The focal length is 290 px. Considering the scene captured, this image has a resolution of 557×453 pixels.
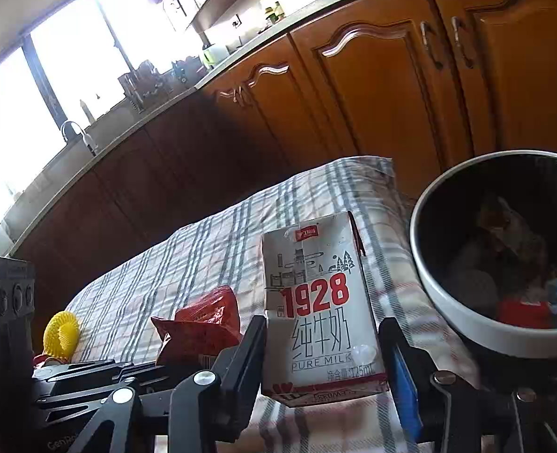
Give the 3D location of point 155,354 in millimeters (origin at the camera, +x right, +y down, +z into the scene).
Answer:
(-147, 143, 290)

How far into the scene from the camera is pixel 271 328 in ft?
0.36

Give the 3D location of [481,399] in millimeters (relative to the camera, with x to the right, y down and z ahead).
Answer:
(56, 49, 55)

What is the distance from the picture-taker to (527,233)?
226 mm

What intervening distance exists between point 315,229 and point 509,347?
131mm

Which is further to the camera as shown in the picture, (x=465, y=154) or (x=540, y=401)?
(x=465, y=154)

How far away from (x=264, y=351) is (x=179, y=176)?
1.57 metres

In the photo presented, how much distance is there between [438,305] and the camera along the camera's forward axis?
16.2cm

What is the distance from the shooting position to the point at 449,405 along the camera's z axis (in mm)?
55

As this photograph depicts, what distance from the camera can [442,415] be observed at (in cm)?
5.5

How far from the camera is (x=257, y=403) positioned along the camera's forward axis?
17.9 centimetres

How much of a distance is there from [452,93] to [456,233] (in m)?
0.44

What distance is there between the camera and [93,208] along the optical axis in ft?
4.34

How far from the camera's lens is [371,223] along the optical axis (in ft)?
0.84

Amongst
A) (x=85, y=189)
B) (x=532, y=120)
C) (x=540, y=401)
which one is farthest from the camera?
(x=85, y=189)

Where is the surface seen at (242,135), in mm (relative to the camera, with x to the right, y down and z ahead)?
(-190, -460, 1418)

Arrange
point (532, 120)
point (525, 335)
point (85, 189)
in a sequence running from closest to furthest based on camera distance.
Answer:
point (525, 335) < point (532, 120) < point (85, 189)

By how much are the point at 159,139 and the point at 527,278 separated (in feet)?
5.30

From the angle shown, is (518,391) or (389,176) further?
(389,176)

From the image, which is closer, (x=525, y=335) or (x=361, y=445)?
(x=525, y=335)

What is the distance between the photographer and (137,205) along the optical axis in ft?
4.76

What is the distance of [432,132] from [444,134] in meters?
0.03

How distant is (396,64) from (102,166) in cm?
142.4
